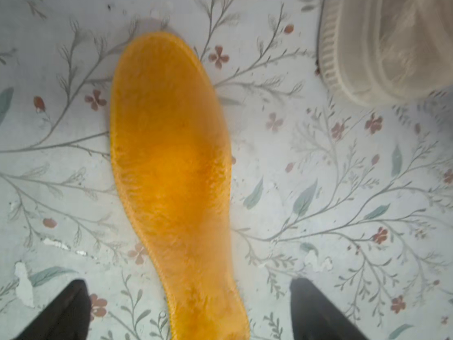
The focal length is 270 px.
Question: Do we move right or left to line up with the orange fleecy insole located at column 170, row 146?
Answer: Left.

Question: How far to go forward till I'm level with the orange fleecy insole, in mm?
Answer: 86 mm.

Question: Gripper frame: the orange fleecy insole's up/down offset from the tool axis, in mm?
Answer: Up: 8 mm.

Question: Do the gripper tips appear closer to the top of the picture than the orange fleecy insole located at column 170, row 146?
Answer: No.

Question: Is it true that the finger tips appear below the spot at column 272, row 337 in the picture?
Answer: No.

